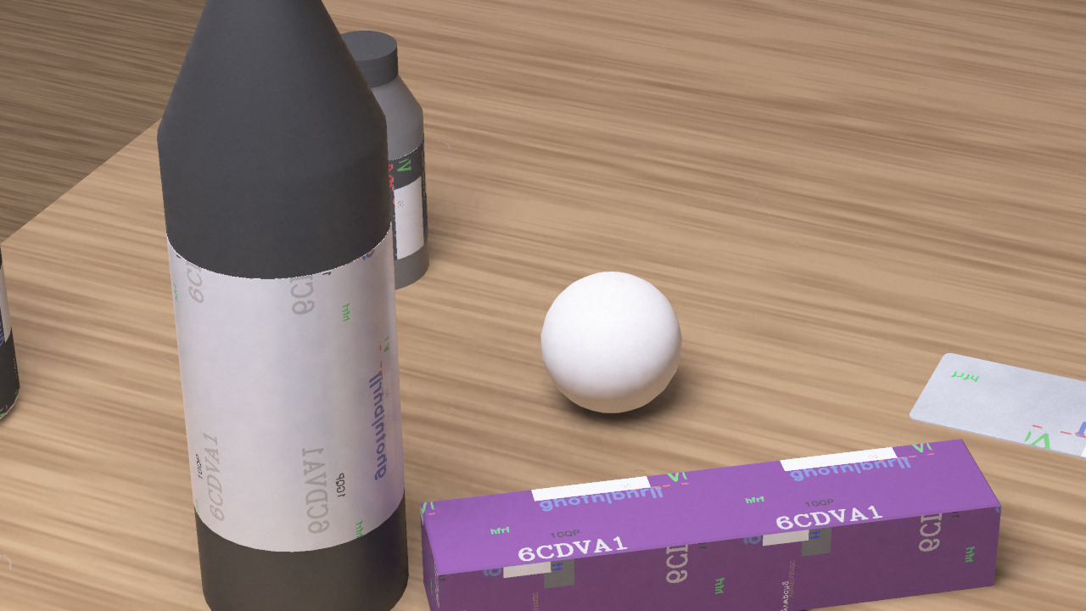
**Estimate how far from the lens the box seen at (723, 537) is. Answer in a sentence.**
Along the camera's viewing axis, the box seen at (723, 537) is 90.2cm out.

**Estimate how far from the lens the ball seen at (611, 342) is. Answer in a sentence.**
Along the camera's viewing axis, the ball seen at (611, 342) is 100.2cm out.

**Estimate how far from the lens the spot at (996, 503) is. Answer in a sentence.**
Along the camera's viewing axis, the spot at (996, 503) is 91.7cm out.

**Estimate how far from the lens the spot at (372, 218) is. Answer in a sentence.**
Along the camera's viewing axis, the spot at (372, 218) is 84.7cm out.

